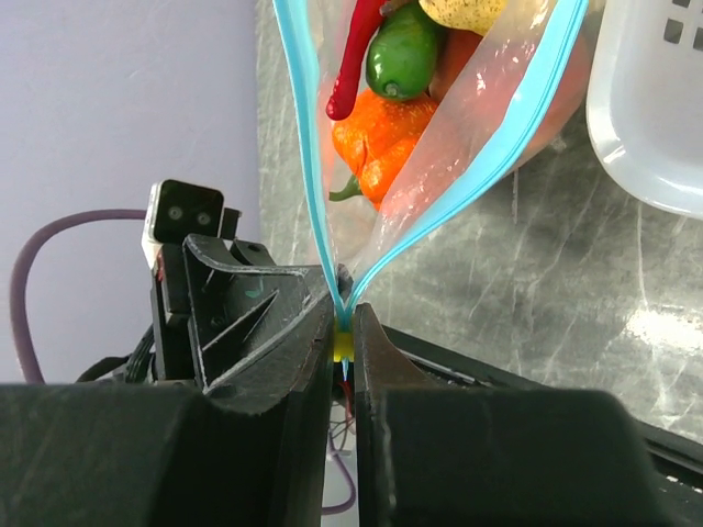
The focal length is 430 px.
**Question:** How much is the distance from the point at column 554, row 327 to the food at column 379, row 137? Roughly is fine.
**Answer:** 17 centimetres

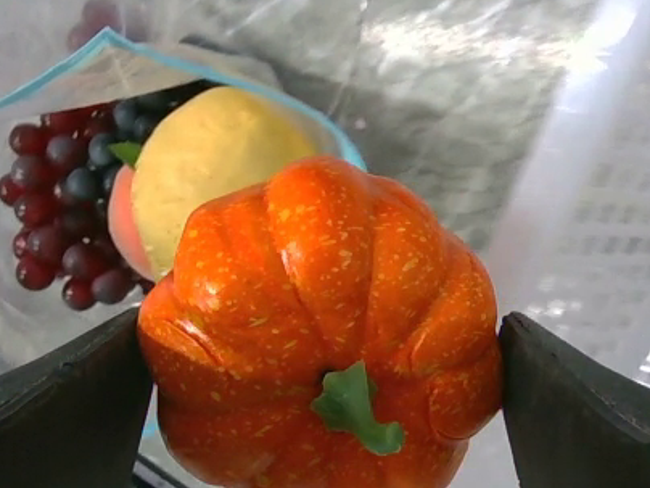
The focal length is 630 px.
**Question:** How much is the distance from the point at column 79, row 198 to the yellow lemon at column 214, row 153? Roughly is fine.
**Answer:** 15 centimetres

